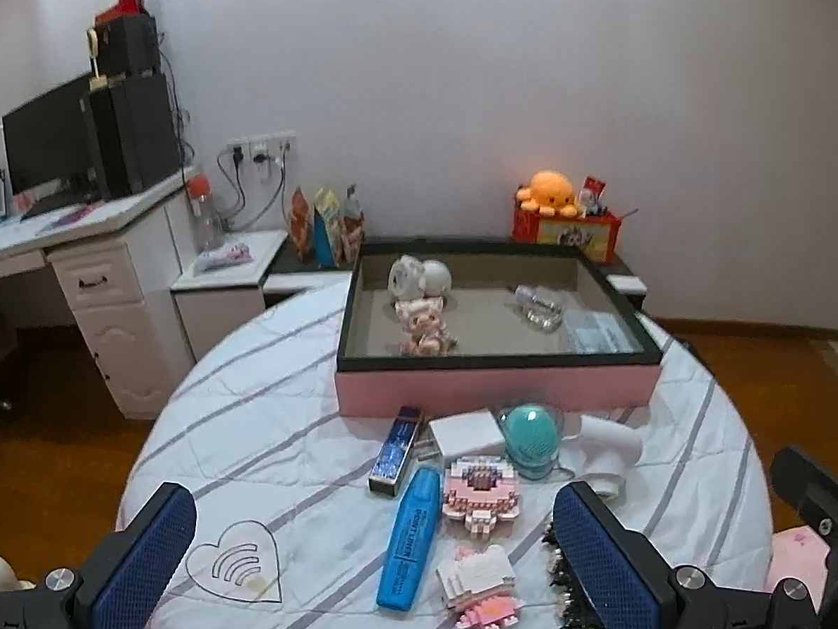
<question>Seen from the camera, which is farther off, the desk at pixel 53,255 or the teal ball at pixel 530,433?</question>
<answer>the desk</answer>
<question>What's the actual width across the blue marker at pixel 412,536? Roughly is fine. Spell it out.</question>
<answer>twenty-seven millimetres</answer>
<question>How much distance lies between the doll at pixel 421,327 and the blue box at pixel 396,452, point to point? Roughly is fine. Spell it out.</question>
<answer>one hundred twenty-six millimetres</answer>
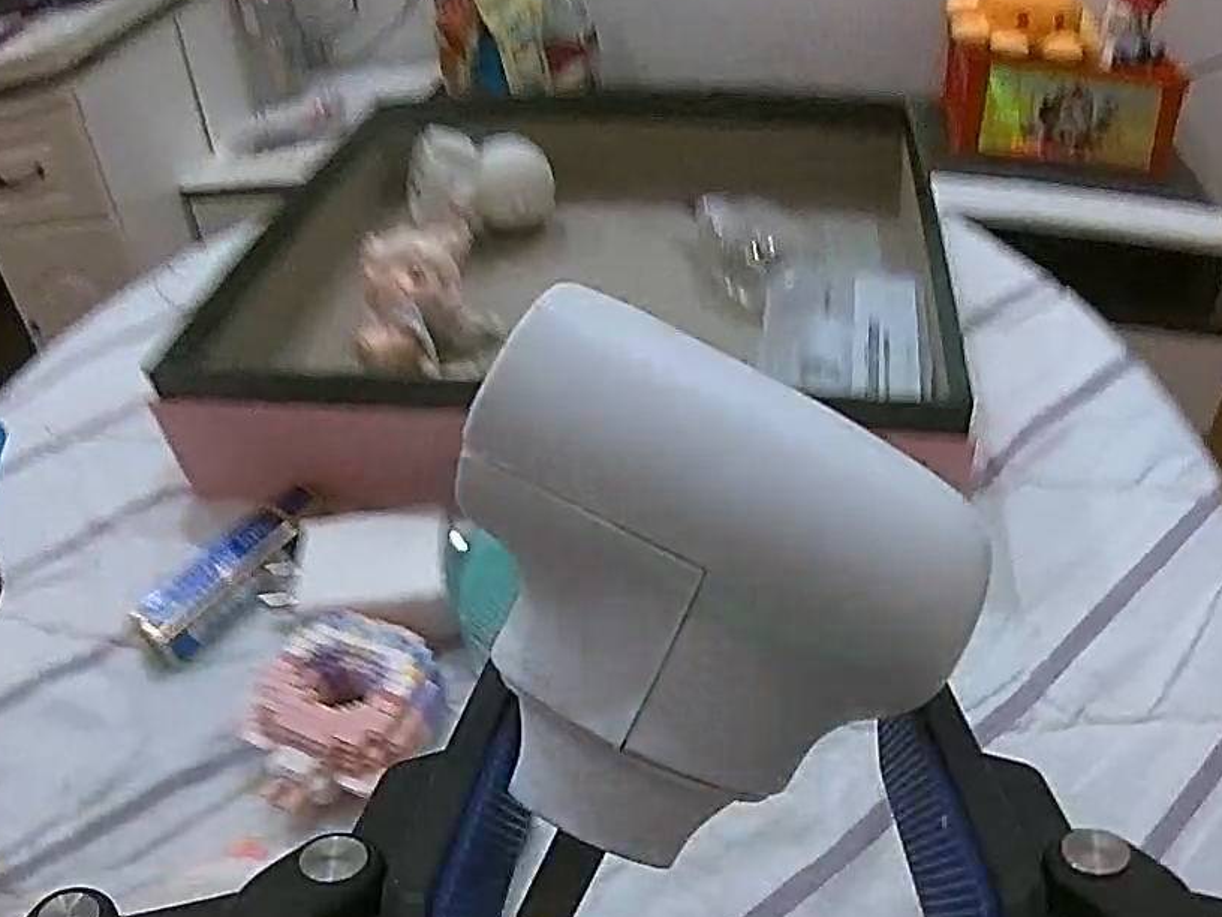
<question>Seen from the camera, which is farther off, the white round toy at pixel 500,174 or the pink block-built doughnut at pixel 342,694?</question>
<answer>the white round toy</answer>
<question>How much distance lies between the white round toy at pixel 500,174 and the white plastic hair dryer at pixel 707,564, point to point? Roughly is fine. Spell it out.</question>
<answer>three hundred sixty-six millimetres</answer>
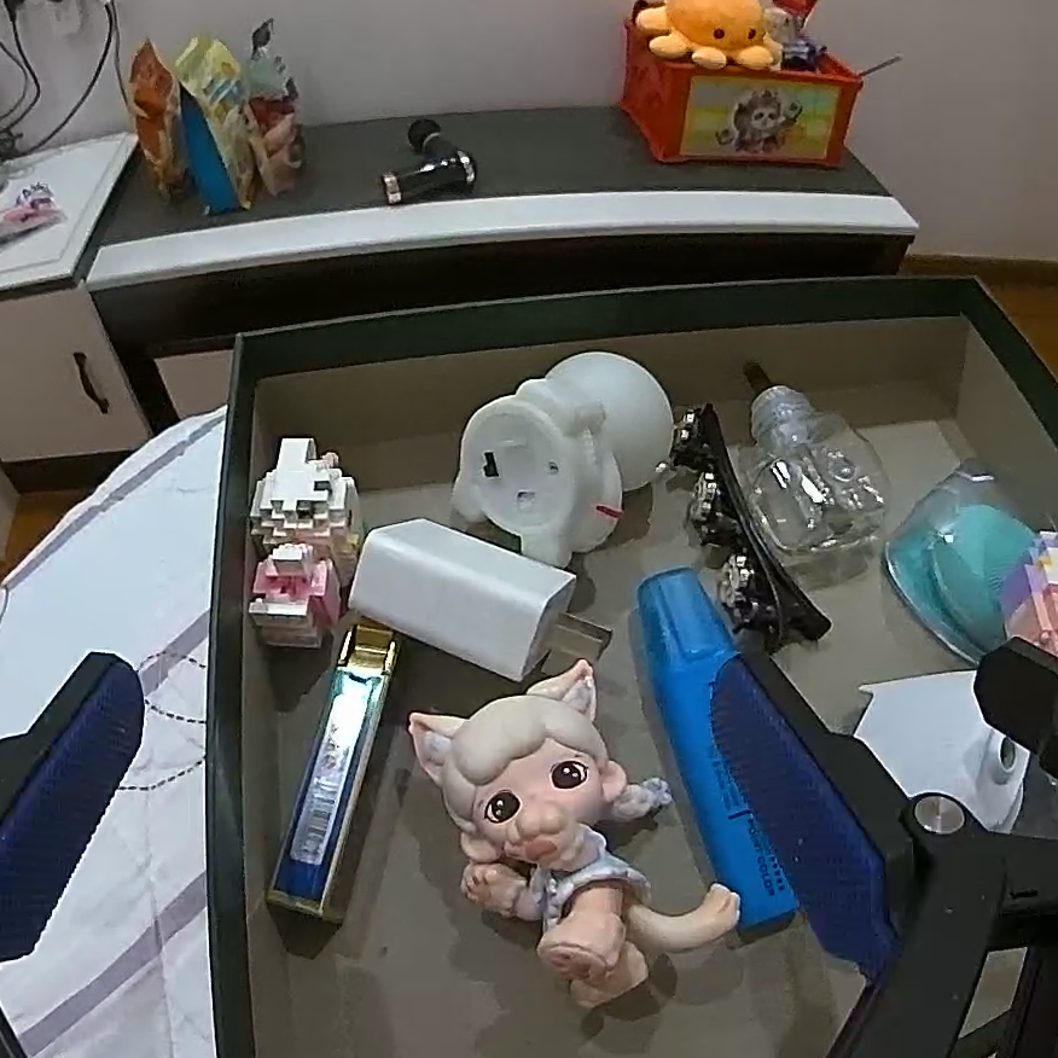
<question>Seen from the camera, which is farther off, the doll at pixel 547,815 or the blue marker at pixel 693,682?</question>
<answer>the blue marker</answer>
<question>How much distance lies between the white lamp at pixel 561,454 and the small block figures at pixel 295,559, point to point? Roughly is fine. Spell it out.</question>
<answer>seventy-five millimetres</answer>
